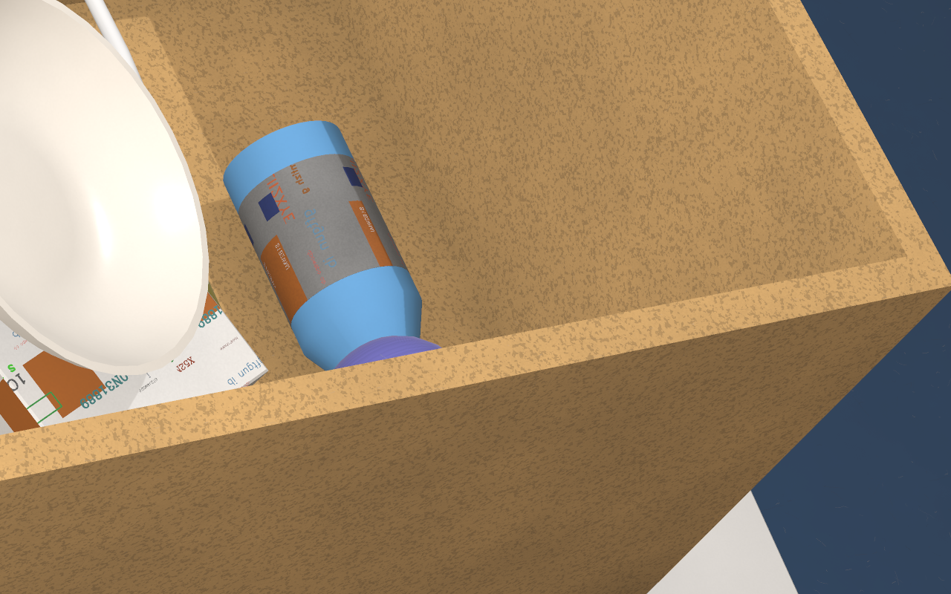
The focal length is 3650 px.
closer to camera: point (790, 457) or the bottle @ (322, 241)? -> The bottle @ (322, 241).
Need depth of point (366, 162) from the camera. A rough figure will do. -> 5 feet.
When you look at this picture and think about how far things are from the camera, which would you say is nearer, point (525, 158) or point (821, 436)? -> Point (525, 158).
Work out how far point (525, 158) is from point (790, 457). A rough figure will do. -> 4 feet.
From this vantage point, how far off is point (809, 171)? A rough figure will do. -> 4 feet.
Give me the direct distance from the bottle @ (322, 241) to point (821, 436). A rough figure will do. -> 5 feet.
Find the distance between point (915, 494) and point (809, 171). A rough figure will do. -> 5 feet.
